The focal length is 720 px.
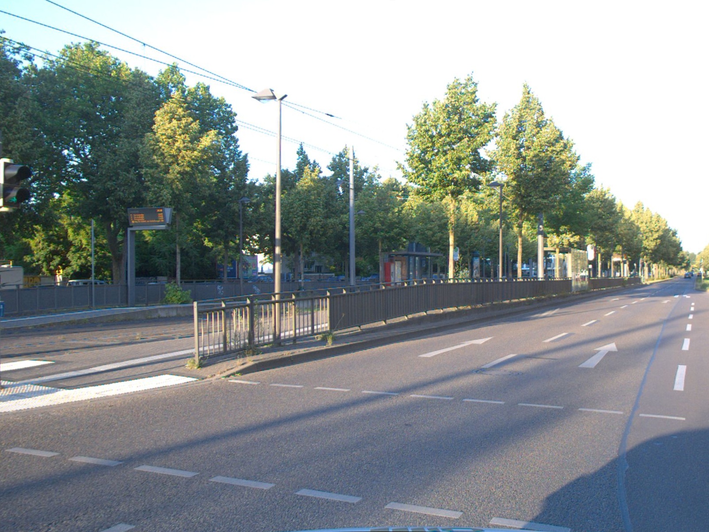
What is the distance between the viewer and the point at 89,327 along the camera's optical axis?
812 inches

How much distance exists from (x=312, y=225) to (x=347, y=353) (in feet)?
75.0

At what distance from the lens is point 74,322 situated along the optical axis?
20841mm

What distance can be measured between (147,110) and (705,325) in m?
33.1

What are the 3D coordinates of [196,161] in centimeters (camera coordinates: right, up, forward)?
(-621, 392, 2851)

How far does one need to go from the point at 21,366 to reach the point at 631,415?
8822 mm

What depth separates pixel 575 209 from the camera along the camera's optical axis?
40.2 m

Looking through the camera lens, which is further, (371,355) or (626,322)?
(626,322)

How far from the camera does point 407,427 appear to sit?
23.8ft

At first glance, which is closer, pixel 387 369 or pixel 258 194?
pixel 387 369

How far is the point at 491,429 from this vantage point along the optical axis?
705 cm

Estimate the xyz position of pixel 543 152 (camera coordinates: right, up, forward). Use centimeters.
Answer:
(860, 492, 3224)

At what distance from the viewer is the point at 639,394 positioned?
9.26 meters

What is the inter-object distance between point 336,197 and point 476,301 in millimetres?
37402

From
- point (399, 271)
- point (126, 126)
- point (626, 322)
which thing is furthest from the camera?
point (399, 271)

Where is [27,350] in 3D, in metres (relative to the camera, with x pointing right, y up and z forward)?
(-6.17, -1.53, 13.88)

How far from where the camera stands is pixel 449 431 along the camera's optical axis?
7116 mm

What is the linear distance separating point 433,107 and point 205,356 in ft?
50.8

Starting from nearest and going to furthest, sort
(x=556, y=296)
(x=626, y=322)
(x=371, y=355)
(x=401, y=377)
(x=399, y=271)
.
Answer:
(x=401, y=377), (x=371, y=355), (x=626, y=322), (x=556, y=296), (x=399, y=271)

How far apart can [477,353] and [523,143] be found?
68.3 feet

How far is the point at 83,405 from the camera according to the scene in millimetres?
8577

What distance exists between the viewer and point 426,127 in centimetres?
2339

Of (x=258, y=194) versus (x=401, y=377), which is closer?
(x=401, y=377)
